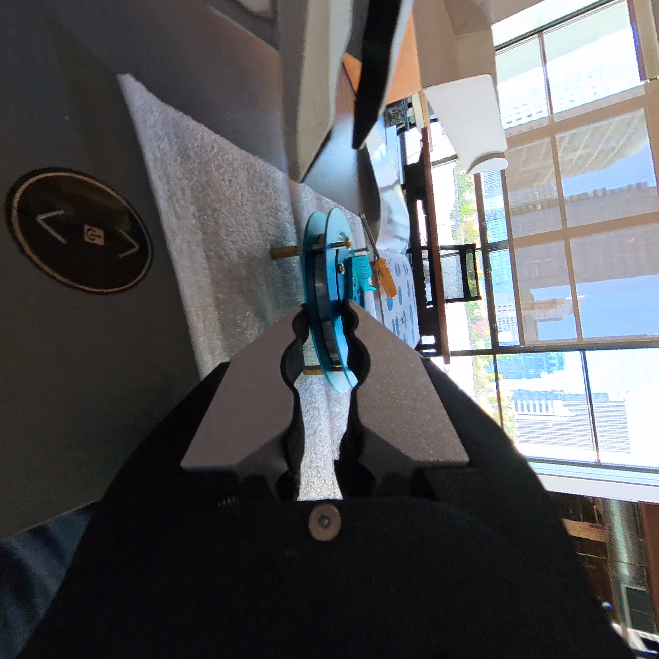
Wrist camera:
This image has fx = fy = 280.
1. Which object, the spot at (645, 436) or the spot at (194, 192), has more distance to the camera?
the spot at (645, 436)
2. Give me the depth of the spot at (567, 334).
approximately 113.4 in
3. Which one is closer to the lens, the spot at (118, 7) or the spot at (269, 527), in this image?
the spot at (269, 527)
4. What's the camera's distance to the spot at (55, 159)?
approximately 3.0 in
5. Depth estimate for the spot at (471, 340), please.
approximately 130.0 in
